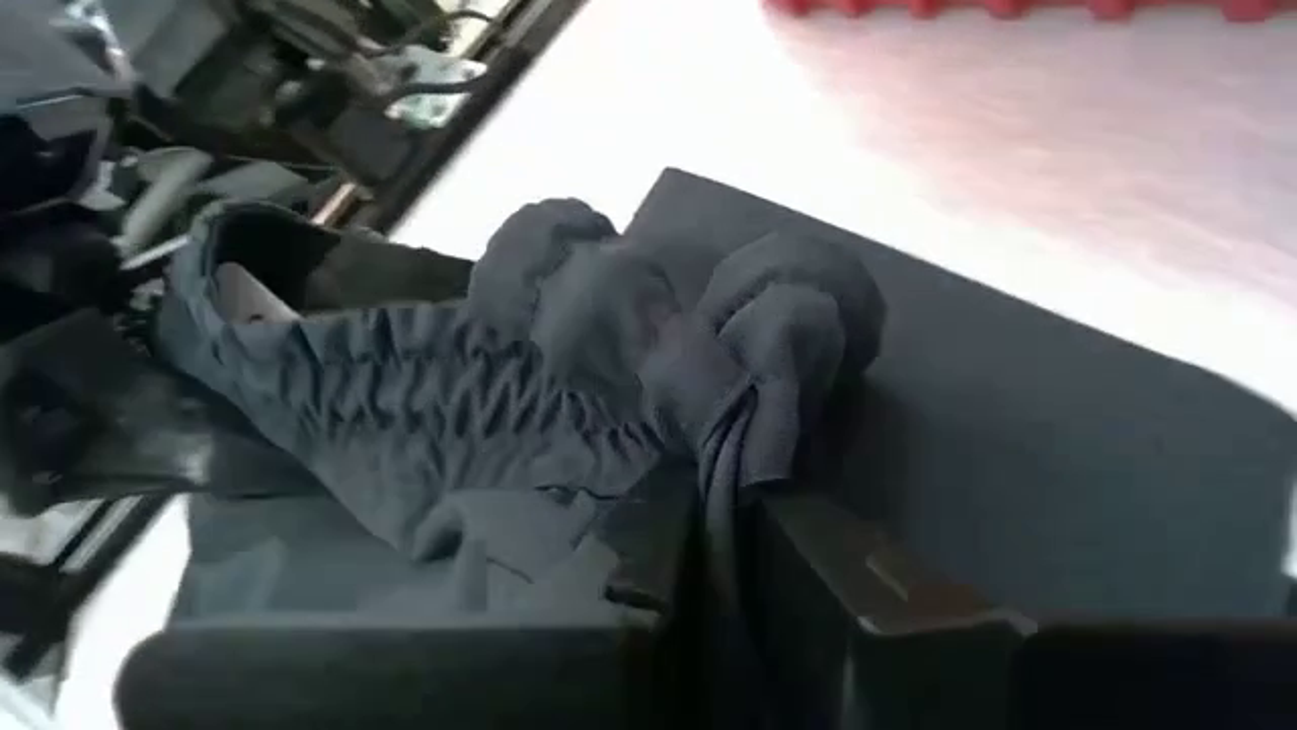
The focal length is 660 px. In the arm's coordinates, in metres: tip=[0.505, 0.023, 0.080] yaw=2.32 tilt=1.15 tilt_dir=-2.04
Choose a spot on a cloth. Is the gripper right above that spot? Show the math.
Cloth: pixel (471, 408)
Spot straight below the gripper: (718, 480)
Error right in the image ~ -0.062 m
Error up in the image ~ 0.036 m
Image right, in the arm's axes = (cos(yaw), sin(yaw)) = (cos(2.32), sin(2.32)) = (-0.681, 0.732)
Image up, in the arm's axes = (-sin(yaw), cos(yaw)) = (-0.732, -0.681)
Move = error right * image right + error up * image up = -0.062 * (-0.681, 0.732) + 0.036 * (-0.732, -0.681) = (0.016, -0.070) m
Target = tip + move = (0.505, 0.023) + (0.016, -0.070) = (0.521, -0.047) m
Distance to move = sqrt(0.016**2 + (-0.070)**2) = 0.072 m
Lined up (within 0.02 m)? 0.072 >= 0.02, so no
